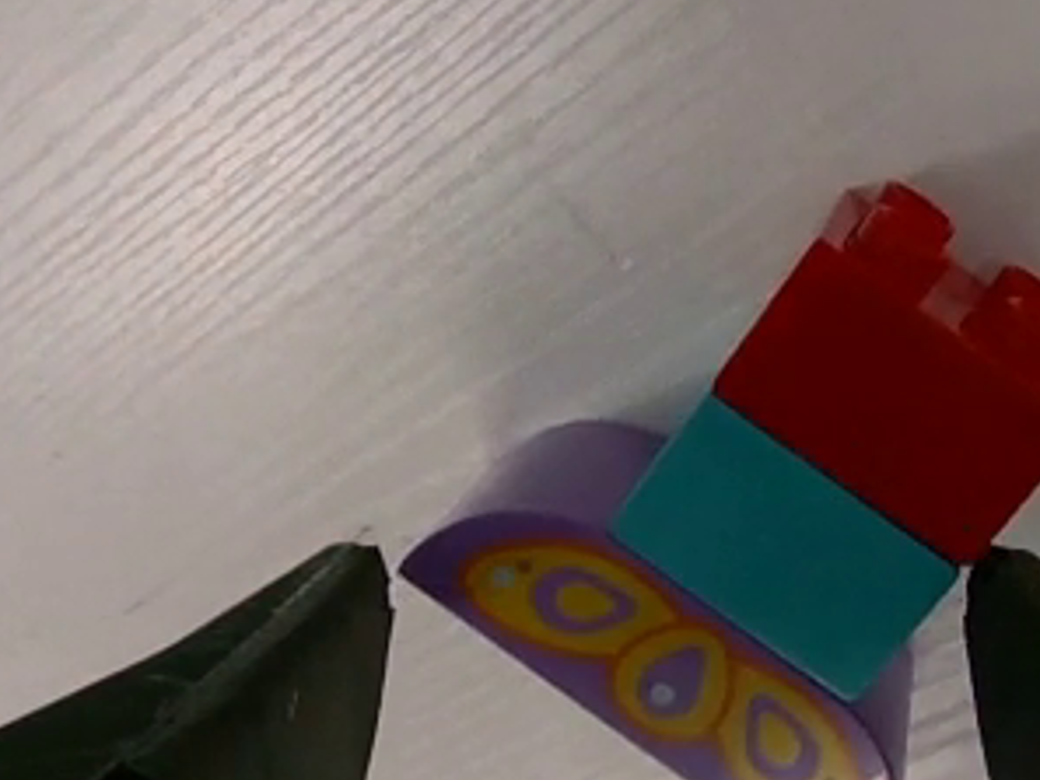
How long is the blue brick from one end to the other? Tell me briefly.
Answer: 3.1 centimetres or so.
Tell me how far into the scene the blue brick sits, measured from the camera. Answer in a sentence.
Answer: Its depth is about 13.8 centimetres.
